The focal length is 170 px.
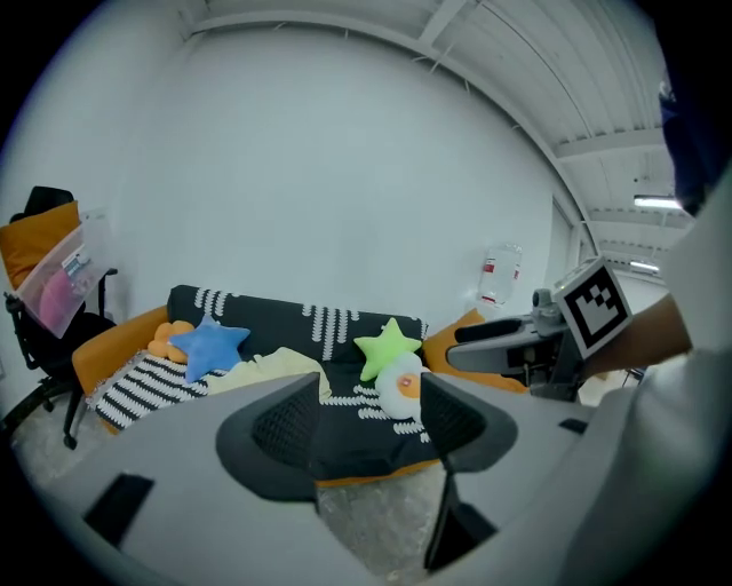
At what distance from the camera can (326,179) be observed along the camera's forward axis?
0.81 m

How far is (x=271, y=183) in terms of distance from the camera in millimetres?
732

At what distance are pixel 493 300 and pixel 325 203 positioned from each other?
4.173 feet

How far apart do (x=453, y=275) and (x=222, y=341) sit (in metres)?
1.39

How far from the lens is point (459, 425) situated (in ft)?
0.19

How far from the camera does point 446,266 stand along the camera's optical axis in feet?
3.72

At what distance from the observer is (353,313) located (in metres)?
0.97

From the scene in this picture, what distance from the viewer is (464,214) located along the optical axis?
110.5 centimetres

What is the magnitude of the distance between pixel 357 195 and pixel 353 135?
1.248ft

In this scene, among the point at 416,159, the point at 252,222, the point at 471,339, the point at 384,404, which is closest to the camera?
the point at 471,339

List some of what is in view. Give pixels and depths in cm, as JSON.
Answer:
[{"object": "shorts", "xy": [280, 365], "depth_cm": 70.2}]

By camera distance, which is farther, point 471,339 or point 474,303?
point 474,303

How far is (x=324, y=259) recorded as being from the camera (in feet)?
2.93

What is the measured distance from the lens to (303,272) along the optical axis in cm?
87.6

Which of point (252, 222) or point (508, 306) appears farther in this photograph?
point (508, 306)

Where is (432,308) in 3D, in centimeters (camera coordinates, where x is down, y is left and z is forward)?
(10.9, -41.6, 116.7)

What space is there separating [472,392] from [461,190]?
4.593 ft

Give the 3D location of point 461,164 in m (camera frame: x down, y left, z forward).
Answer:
(-0.954, -0.653, 1.024)
